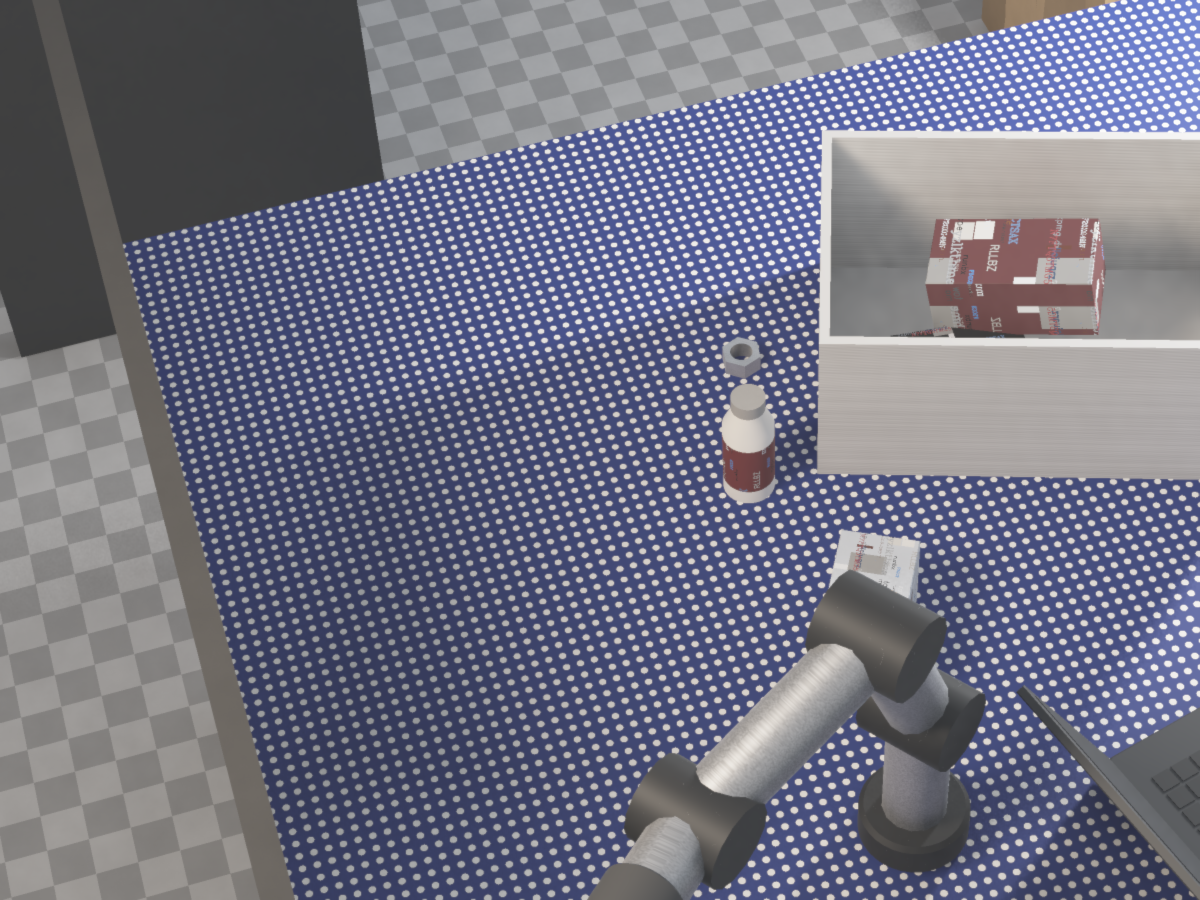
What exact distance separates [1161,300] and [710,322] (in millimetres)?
418

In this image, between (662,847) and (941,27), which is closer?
(662,847)

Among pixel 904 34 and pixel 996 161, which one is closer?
pixel 996 161

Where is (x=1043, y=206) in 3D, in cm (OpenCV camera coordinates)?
(40.6, -22.3, 248.8)

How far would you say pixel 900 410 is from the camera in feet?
7.664

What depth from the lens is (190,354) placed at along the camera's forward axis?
8.331ft

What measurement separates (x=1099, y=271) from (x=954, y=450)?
0.665 feet

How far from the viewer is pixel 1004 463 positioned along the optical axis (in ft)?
7.811

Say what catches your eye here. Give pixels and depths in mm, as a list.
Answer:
- bottle (748, 446): 2331 mm

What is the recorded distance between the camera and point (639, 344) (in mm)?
2519

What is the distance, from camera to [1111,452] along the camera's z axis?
7.745 ft

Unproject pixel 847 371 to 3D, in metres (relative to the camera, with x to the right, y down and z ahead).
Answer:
(0.210, -0.066, 2.302)

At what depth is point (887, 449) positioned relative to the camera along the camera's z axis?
2.376 m

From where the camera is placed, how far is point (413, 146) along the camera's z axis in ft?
12.620

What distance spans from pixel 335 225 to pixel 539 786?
686 mm

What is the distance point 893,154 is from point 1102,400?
310 mm

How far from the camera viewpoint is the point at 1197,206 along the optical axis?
247.6cm
